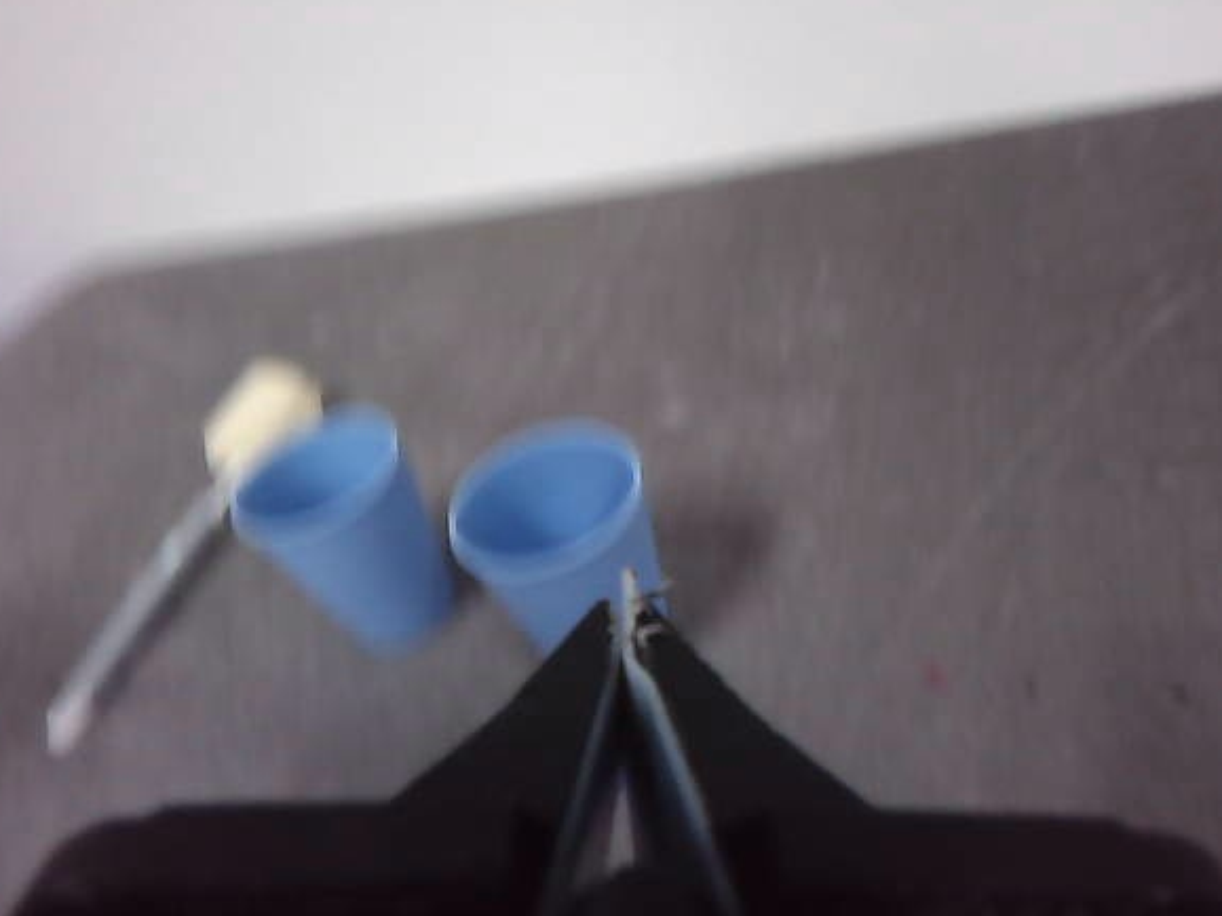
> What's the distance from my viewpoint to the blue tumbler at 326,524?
0.415 m
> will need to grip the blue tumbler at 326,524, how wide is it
0.071 m
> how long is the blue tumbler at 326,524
0.116 m
